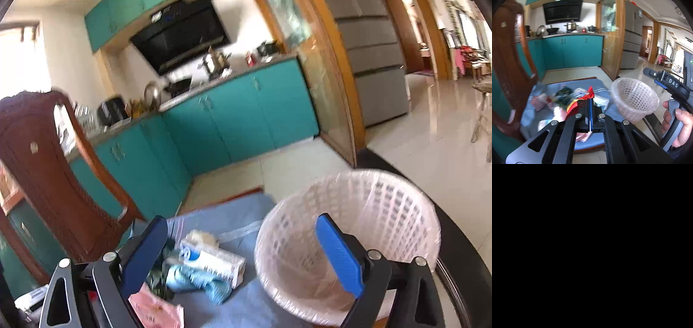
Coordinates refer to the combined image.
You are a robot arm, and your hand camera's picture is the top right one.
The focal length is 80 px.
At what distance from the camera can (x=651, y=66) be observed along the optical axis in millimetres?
2384

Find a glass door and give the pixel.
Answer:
(610, 41)

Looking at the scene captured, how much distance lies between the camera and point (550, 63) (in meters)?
1.479

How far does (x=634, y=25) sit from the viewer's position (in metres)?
1.243

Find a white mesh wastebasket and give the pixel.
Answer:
[634,98]

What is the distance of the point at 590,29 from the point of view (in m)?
1.630

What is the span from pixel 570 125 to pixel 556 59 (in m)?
1.643

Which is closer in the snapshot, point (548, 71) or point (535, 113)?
point (535, 113)

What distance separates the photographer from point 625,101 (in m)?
0.497

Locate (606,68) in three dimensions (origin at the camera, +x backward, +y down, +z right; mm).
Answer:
(-1579, -262, 368)

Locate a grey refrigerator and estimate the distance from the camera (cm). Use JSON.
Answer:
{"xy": [633, 37], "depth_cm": 140.8}

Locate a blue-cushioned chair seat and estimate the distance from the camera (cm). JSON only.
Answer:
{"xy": [598, 87], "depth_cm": 43.9}

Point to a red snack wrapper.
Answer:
(574, 106)

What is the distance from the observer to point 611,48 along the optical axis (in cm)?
127.6

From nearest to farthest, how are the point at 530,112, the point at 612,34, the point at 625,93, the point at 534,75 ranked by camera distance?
the point at 530,112 < the point at 534,75 < the point at 625,93 < the point at 612,34

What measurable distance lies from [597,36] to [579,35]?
0.382m

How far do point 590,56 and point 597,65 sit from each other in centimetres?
30.2

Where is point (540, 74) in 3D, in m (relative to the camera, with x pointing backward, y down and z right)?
(-1.164, -0.114, -0.868)

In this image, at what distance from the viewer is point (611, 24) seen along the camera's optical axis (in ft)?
3.693

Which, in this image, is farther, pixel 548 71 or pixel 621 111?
pixel 548 71

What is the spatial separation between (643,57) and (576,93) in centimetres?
474.8

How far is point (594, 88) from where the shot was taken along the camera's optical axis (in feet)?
1.406
